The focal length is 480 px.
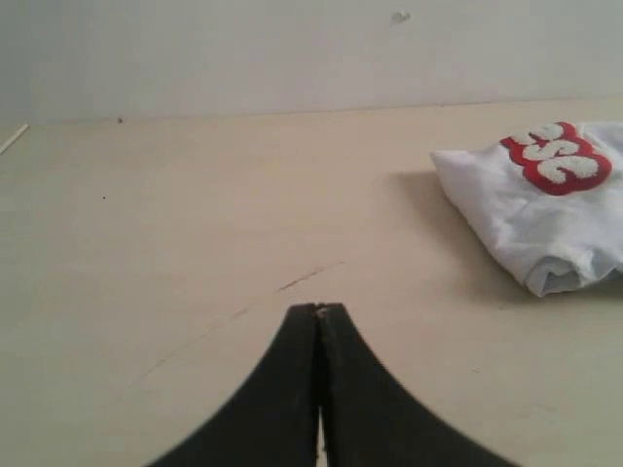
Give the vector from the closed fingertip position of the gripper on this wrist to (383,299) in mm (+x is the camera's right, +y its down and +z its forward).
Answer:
(55, 35, 250)

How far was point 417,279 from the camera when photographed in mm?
386

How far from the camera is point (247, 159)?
0.559 meters

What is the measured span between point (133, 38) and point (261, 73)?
159mm

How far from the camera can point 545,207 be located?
0.395 metres

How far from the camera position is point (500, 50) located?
0.613 m

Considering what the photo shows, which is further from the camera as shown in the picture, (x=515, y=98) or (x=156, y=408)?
(x=515, y=98)

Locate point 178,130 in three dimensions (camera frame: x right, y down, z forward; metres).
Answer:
(-0.171, -0.106, 0.628)

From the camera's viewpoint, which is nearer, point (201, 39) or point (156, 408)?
point (156, 408)

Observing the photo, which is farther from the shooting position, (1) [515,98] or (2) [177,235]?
(1) [515,98]

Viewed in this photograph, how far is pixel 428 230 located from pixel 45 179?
16.25 inches

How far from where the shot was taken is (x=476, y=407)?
293 mm

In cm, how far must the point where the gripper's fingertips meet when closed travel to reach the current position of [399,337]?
23.5

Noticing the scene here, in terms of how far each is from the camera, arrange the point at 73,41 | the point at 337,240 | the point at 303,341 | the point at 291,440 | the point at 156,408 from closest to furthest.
the point at 291,440 → the point at 303,341 → the point at 156,408 → the point at 337,240 → the point at 73,41

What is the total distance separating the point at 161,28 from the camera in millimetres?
584

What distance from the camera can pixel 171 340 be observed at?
34.1 centimetres

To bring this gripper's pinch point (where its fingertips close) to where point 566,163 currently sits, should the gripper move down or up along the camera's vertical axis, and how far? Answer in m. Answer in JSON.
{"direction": "up", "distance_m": 0.074}

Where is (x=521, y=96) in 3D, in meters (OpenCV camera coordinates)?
(0.288, -0.157, 0.657)

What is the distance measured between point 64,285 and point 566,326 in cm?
38.3

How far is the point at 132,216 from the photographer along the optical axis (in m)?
0.467

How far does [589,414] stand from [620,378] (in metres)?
0.040

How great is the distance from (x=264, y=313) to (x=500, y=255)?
188mm

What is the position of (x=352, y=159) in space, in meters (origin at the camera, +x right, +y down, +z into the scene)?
(0.050, -0.061, 0.555)

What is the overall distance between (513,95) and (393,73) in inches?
6.70

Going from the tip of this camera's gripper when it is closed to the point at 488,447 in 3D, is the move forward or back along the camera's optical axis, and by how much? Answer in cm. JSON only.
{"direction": "forward", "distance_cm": 15.4}

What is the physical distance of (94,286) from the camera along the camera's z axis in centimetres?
38.8

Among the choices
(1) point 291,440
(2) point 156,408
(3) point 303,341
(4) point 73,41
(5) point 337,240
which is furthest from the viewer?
(4) point 73,41
